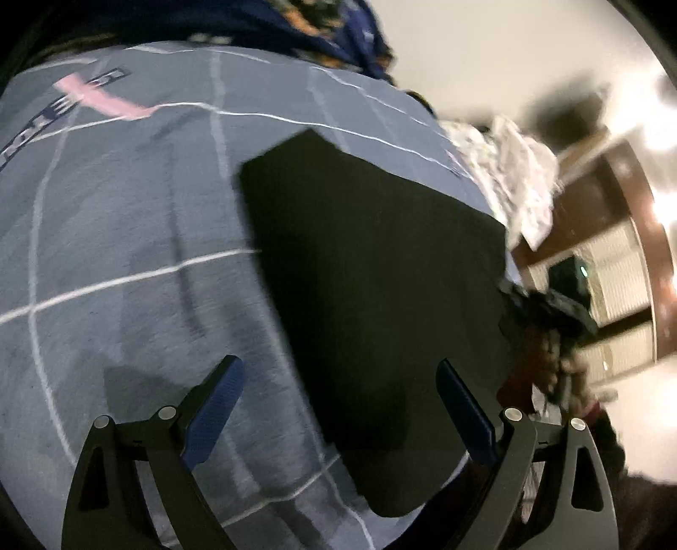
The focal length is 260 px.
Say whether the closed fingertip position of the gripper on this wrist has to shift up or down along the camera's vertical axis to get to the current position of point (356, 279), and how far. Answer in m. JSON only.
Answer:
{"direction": "up", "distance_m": 0.039}

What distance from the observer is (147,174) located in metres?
0.11

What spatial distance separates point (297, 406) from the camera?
12.4 cm

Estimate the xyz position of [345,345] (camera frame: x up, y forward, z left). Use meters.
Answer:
(-0.030, 0.132, -0.003)

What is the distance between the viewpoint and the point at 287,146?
6.24 inches

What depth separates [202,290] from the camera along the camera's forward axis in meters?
0.12

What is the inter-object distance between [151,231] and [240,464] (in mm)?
122

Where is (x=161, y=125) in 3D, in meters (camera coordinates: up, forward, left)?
(0.110, 0.121, 0.120)

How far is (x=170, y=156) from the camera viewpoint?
12.1cm

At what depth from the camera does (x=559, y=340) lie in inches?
10.45

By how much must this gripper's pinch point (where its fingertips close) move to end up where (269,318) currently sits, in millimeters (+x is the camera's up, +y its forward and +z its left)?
(18, 2, 36)

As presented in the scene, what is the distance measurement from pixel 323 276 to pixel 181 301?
7.4 centimetres

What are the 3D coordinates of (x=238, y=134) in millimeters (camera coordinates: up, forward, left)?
(112, 159, 75)

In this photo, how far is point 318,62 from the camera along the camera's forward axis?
0.27 m

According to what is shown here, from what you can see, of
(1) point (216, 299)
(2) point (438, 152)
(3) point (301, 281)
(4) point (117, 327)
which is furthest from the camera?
(2) point (438, 152)

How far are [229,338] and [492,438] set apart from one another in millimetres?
117

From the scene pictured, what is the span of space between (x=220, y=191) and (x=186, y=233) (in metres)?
0.04

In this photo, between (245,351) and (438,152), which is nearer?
(245,351)

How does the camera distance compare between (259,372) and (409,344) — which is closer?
(259,372)

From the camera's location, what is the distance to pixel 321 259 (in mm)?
141

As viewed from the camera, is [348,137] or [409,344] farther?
[348,137]

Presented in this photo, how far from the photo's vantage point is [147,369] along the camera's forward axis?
0.09 m

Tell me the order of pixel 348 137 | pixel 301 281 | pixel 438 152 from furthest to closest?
pixel 438 152
pixel 348 137
pixel 301 281

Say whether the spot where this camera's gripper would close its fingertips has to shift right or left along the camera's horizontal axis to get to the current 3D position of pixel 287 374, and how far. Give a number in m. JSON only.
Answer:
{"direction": "left", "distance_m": 0.026}

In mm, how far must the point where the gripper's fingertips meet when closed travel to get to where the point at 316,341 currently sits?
13

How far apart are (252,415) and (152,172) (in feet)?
0.47

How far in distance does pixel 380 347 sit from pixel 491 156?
3.490ft
